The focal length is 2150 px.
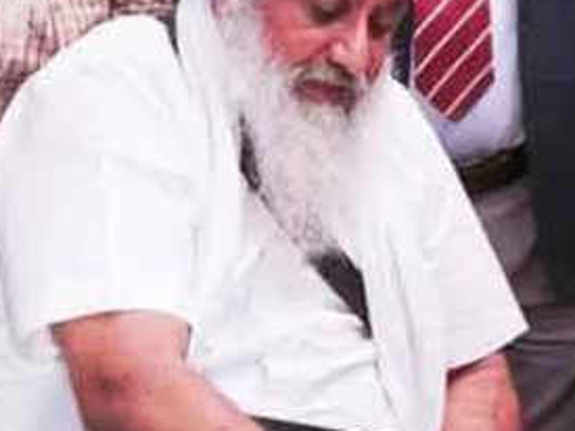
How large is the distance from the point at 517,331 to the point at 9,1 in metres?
0.63

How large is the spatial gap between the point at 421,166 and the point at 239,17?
9.9 inches

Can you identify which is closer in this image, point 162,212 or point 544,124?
point 162,212

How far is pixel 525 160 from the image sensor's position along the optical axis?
2709mm

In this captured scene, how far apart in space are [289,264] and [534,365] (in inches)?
31.9

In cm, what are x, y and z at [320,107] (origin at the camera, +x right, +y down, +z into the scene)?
(3, -10, 203)

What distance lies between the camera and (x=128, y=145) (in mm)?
1886

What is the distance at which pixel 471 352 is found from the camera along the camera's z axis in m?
2.11

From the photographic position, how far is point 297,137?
1.98m

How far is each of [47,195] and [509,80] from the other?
36.7 inches

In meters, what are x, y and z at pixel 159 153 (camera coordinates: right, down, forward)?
(-0.11, -0.05, 1.90)

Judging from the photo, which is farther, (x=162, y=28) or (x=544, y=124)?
(x=544, y=124)

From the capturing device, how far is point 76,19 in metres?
2.48

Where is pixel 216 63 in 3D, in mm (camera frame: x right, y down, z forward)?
(-65, -140, 1992)

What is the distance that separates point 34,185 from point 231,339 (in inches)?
8.8

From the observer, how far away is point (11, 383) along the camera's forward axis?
1.94 meters

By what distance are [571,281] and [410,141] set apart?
25.2 inches

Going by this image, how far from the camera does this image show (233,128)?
1970 mm

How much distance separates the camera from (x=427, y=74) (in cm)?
263

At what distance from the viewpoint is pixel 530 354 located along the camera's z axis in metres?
2.73

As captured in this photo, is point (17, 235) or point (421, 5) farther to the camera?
point (421, 5)
